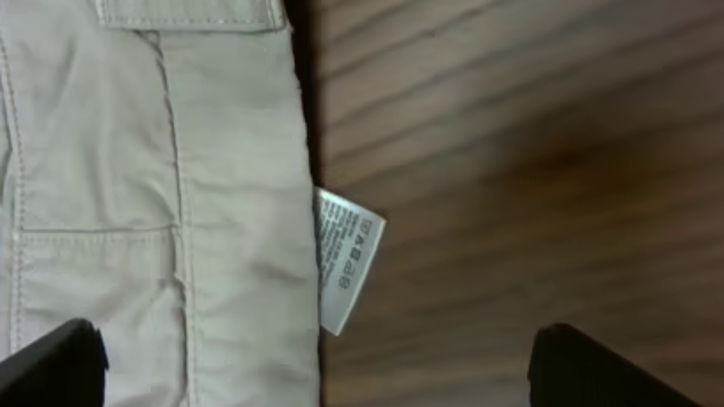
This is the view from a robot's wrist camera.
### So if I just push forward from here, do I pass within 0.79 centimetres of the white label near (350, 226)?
No.

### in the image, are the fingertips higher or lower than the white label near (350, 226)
Lower.

